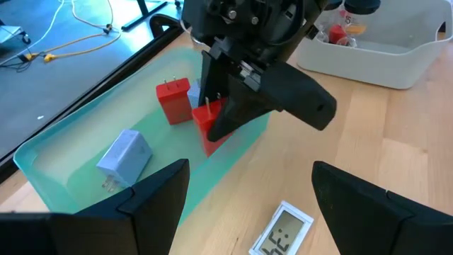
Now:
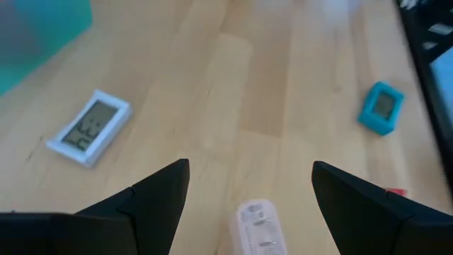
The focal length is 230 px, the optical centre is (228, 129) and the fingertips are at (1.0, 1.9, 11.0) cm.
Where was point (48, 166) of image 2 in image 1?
out of view
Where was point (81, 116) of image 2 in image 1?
[272, 226]
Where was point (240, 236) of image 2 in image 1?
out of view
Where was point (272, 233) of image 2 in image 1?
out of view
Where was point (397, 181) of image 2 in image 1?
out of view
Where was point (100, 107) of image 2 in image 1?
[287, 217]
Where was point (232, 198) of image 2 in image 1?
out of view
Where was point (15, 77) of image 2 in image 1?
[211, 183]
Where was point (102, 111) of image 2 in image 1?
[290, 222]
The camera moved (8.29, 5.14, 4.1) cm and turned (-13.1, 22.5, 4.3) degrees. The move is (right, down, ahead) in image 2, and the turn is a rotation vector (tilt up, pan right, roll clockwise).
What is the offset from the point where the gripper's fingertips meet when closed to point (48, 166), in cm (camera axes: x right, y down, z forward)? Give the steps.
In image 1: out of view, so can't triangulate
Depth by eye: about 18.5 cm
Right of the camera: about -14.7 cm
Down from the camera: about 3.0 cm
From the fingertips = (right, down, depth) - fingertips = (-14.7, 3.0, 18.5) - (1.0, 1.9, 11.0) = (-15.7, 1.1, 7.5) cm
Between the fingers? no
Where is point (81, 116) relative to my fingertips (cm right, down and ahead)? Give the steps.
In image 1: (272, 226)
Lens distortion: small
Corrected for the turn = (272, 226) rotated by (13.1, -22.5, -4.3) degrees = (185, 168)
Disparity in x = 185 - 81 = 104 px
Pixels from centre = 185 - 228 = -43 px
Depth = (focal length * move right - pixels from centre * move ahead) / disparity = (230 * 8.29 - (-43) * 4.1) / 104 = (1906.7 - (-176.3)) / 104 = 2083 / 104 = 20.0 cm
Right of the camera: about -12.9 cm
Down from the camera: about -1.2 cm
From the fingertips = (right, down, depth) - fingertips = (-12.9, -1.2, 20.0) - (1.0, 1.9, 11.0) = (-13.9, -3.1, 9.0) cm
Between the fingers? no
